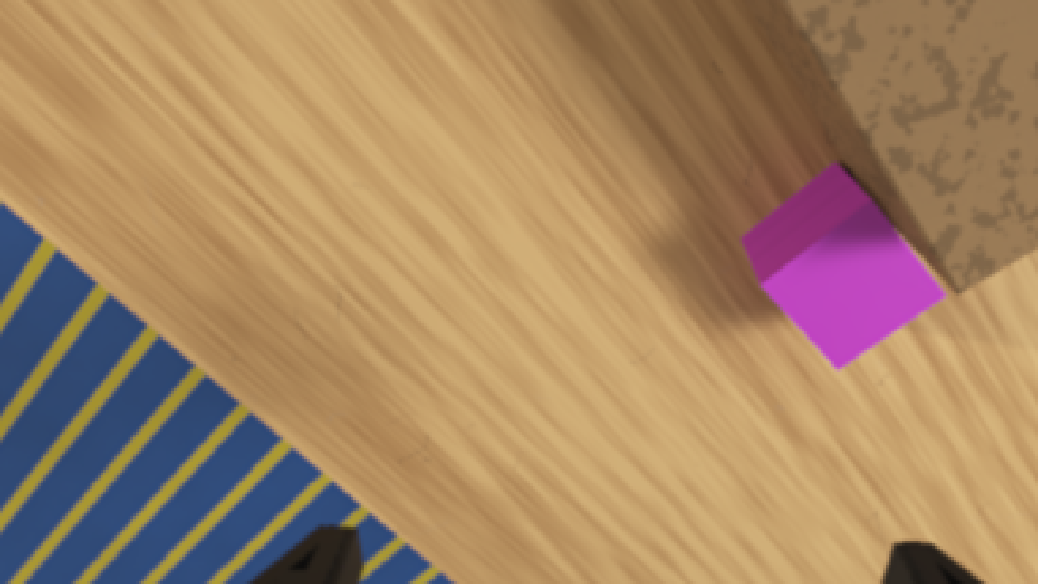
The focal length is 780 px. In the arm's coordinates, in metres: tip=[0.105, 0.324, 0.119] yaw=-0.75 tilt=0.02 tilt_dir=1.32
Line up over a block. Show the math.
Block: at (838, 267)
Spot straight below the gripper: (612, 266)
Gap right in the picture ≈ 0.056 m
Gap up in the picture ≈ 0.016 m
Picture right, in the arm's axes = (cos(yaw), sin(yaw)) = (cos(-0.75), sin(-0.75)) = (0.732, -0.682)
Picture up, in the arm's axes = (-sin(yaw), cos(yaw)) = (0.682, 0.732)
Move = gap right · picture right + gap up · picture up = 0.056 · (0.732, -0.682) + 0.016 · (0.682, 0.732) = (0.052, -0.026) m
Target = tip + move = (0.105, 0.324) + (0.052, -0.026) = (0.157, 0.298) m
Length of the move = √(0.052² + (-0.026)²) = 0.058 m
Lined up already (within 0.02 m)? 0.058 ≥ 0.02, so no
